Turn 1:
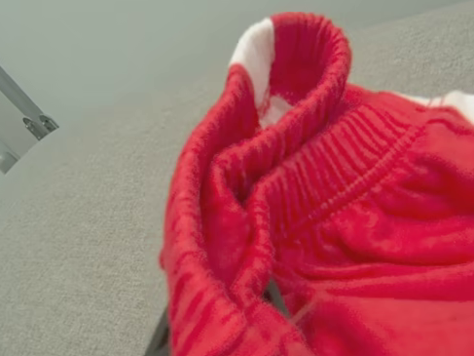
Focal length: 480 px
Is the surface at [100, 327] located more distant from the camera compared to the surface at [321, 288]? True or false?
true

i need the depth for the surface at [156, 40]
The distance between the lens and the surface at [156, 40] is 30.4 in.

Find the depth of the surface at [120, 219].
From where the picture was taken, the surface at [120, 219] is about 12.5 in away.

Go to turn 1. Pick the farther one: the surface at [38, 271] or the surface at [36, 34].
Between the surface at [38, 271] and the surface at [36, 34], the greater distance from the camera belongs to the surface at [36, 34].

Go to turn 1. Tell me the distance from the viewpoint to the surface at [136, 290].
The surface at [136, 290] appears at a camera distance of 10.1 in.

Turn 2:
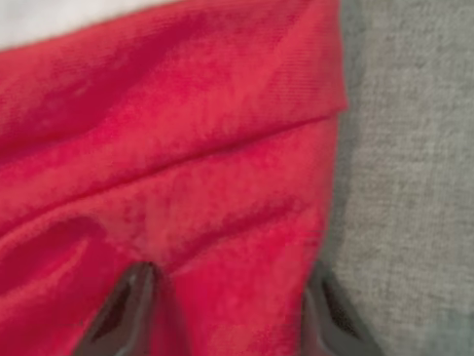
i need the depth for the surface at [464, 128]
From where the picture was taken, the surface at [464, 128] is about 3.8 in away.

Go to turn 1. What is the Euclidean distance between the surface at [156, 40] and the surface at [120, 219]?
The Euclidean distance from the surface at [156, 40] to the surface at [120, 219] measures 20.4 in.

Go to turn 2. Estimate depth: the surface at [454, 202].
From the lens, the surface at [454, 202] is about 3.7 in away.

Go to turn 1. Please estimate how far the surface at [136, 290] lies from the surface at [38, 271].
The estimated distance from the surface at [38, 271] to the surface at [136, 290] is 4.3 in.

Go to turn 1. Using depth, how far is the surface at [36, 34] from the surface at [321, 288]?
The distance separating the surface at [36, 34] and the surface at [321, 288] is roughly 33.4 in.

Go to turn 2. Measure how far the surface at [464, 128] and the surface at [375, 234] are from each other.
The estimated distance from the surface at [375, 234] to the surface at [464, 128] is 1.0 in.

